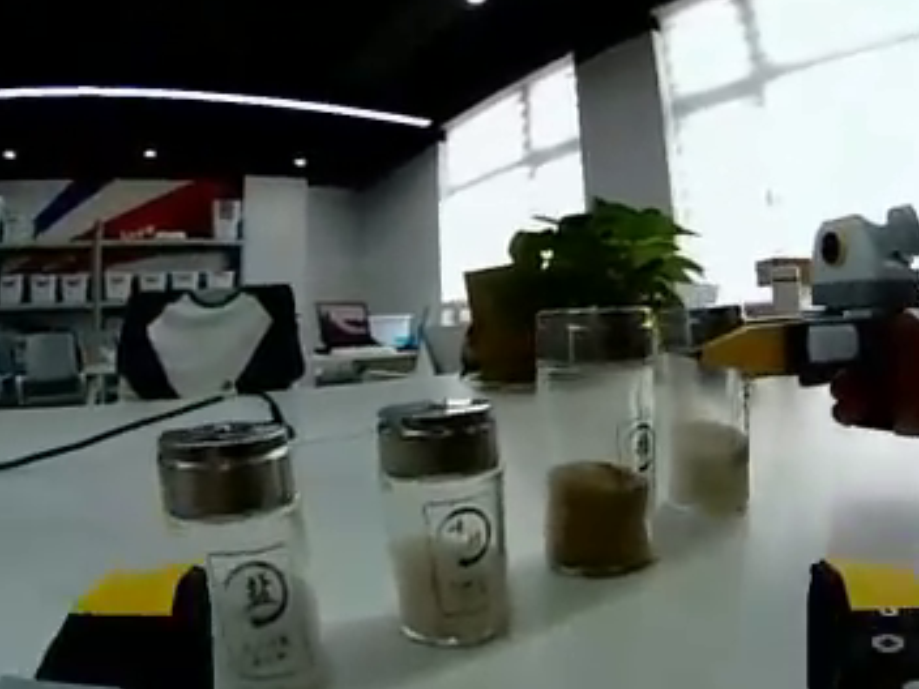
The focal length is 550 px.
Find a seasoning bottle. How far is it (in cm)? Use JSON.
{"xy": [439, 463], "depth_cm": 18.2}
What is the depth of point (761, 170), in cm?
237.8
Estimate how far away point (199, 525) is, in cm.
13.1
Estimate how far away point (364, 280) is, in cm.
546.1
